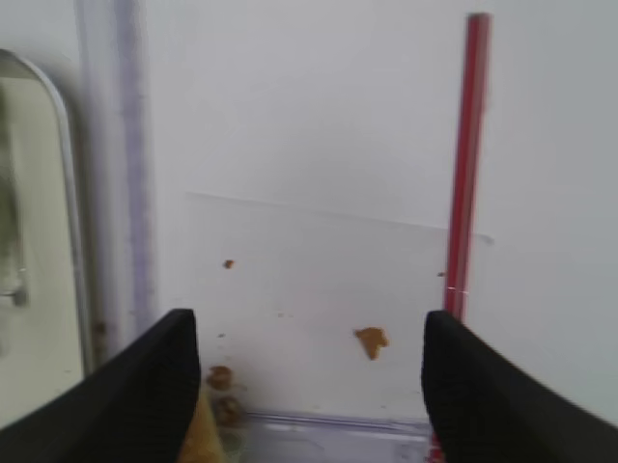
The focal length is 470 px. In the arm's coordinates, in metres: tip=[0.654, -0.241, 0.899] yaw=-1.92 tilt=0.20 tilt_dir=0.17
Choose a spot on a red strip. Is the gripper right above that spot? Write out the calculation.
Red strip: pixel (477, 42)
Spot straight below the gripper: (333, 231)
Error right in the picture ≈ 0.064 m
Error up in the picture ≈ 0.093 m
Picture right, in the arm's axes = (cos(yaw), sin(yaw)) = (cos(-1.92), sin(-1.92)) = (-0.342, -0.940)
Picture up, in the arm's axes = (-sin(yaw), cos(yaw)) = (0.940, -0.342)
Move = error right · picture right + error up · picture up = 0.064 · (-0.342, -0.940) + 0.093 · (0.940, -0.342) = (0.066, -0.092) m
Goal = tip + move = (0.654, -0.241) + (0.066, -0.092) = (0.720, -0.333) m
Length of the move = √(0.066² + (-0.092)²) = 0.113 m
Lined up (within 0.02 m)? 0.113 ≥ 0.02, so no
